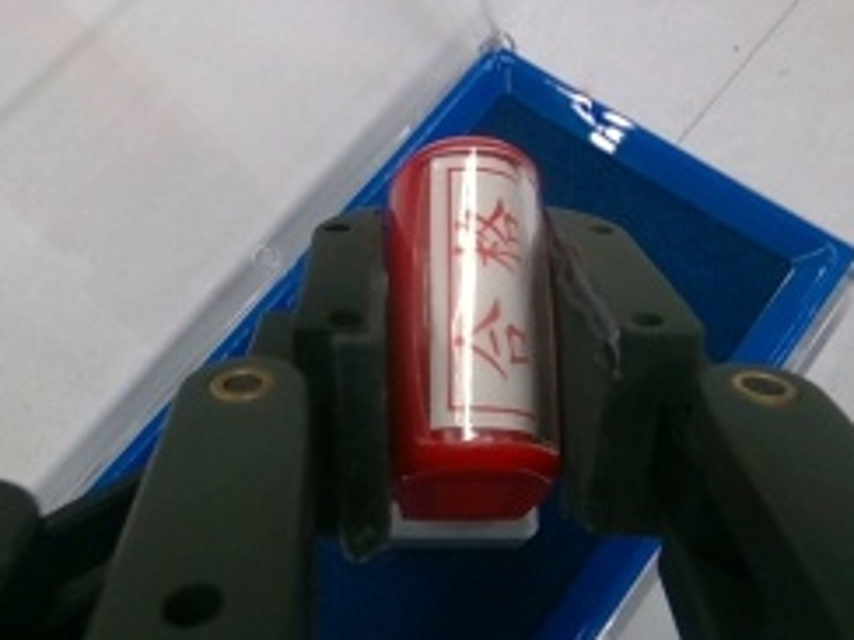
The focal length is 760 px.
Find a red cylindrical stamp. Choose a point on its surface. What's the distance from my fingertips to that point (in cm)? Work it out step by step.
Where the fingertips would meet: pixel (443, 313), depth ≈ 10.8 cm
Red cylindrical stamp: pixel (474, 386), depth ≈ 9.5 cm
Ahead = object depth − fingertip depth = 9.5 − 10.8 = -1.3 cm
Right of the fingertips ≈ 0.3 cm
Down from the fingertips ≈ 1.0 cm
Straight-line distance = √(ahead² + right² + down²) = √((-1.3)² + 0.3² + 1.0²) = 1.7 cm
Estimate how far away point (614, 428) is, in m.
0.09
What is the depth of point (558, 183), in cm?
14.9
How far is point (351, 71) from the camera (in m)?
0.18
